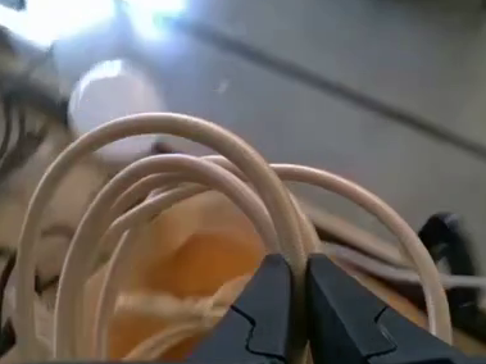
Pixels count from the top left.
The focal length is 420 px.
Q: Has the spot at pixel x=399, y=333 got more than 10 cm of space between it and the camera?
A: No
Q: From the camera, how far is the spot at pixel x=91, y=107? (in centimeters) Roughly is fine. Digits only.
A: 26
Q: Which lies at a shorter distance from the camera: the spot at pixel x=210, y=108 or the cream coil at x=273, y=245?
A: cream coil at x=273, y=245
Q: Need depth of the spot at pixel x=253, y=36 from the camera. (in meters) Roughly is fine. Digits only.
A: 2.18
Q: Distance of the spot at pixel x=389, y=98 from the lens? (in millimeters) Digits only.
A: 1931
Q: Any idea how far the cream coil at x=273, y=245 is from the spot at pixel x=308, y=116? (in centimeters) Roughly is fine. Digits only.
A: 176
